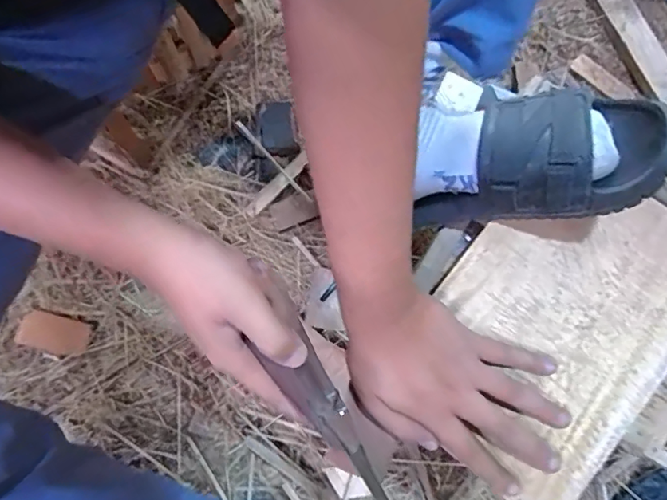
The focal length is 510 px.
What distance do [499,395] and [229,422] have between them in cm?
41.1

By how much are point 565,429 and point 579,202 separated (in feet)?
0.61

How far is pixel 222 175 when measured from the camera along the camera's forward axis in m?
0.77

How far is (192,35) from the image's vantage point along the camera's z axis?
70.2 centimetres

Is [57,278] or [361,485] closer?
[361,485]

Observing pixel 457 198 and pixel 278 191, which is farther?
pixel 278 191

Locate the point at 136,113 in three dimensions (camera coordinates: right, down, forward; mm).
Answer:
(-304, -209, 819)

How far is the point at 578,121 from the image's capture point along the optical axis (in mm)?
397

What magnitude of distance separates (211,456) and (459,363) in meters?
0.43

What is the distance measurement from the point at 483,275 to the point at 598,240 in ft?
0.36

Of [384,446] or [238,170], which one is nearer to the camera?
[384,446]

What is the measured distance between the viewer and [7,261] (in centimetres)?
40.8

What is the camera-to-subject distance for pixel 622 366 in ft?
1.35

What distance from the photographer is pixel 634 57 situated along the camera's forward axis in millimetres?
824

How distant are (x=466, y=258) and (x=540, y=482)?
0.20 metres

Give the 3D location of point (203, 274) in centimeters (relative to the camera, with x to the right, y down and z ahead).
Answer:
(-8.1, 1.6, 32.5)

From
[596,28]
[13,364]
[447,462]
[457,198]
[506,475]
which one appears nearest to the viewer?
[506,475]

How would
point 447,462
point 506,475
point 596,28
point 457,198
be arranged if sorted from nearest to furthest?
point 506,475
point 457,198
point 447,462
point 596,28

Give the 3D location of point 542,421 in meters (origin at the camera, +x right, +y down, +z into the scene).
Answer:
(0.169, 0.138, 0.395)

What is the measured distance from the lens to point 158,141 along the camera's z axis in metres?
0.81

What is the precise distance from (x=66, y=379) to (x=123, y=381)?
0.07 metres

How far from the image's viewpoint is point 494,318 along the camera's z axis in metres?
0.43

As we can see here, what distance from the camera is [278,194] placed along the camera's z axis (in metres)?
0.74
